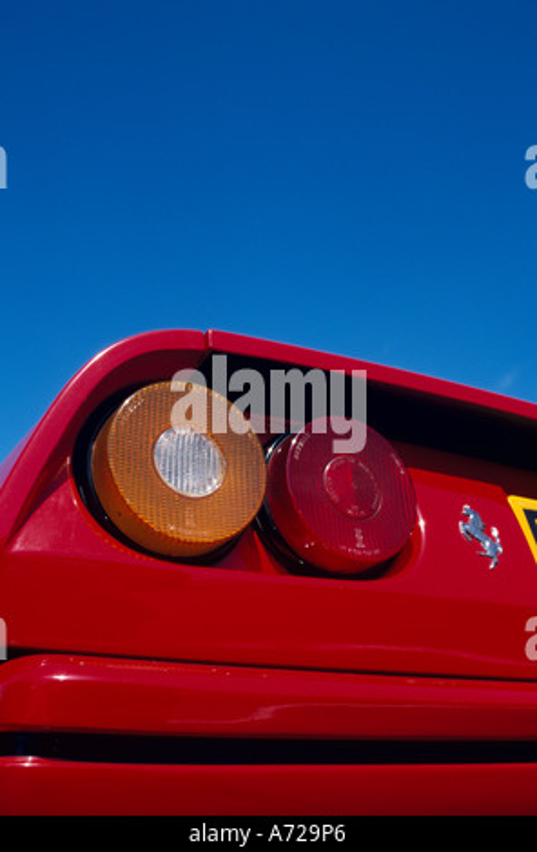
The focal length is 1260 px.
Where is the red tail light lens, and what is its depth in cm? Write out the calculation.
Location: (340, 501)
Endpoints: (271, 457), (405, 541)
Span in the image = √((405 − 271)² + (541 − 457)²) = 158 px
Real span ≈ 11.4 cm
Distance = focal length × real span ÷ span in the image = 1260 × 11.4 ÷ 158 = 90.9 cm
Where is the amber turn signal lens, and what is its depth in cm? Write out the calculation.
Location: (178, 470)
Endpoints: (107, 421), (249, 521)
Span in the image = √((249 − 107)² + (521 − 421)²) = 174 px
Real span ≈ 11.7 cm
Distance = focal length × real span ÷ span in the image = 1260 × 11.7 ÷ 174 = 84.7 cm
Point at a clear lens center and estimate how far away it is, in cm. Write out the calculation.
Location: (189, 463)
Endpoints: (160, 437), (218, 486)
Span in the image = √((218 − 160)² + (486 − 437)²) = 76 px
Real span ≈ 5.2 cm
Distance = focal length × real span ÷ span in the image = 1260 × 5.2 ÷ 76 = 86.2 cm
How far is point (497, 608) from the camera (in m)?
0.940
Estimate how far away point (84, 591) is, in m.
0.794
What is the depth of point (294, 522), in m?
0.891
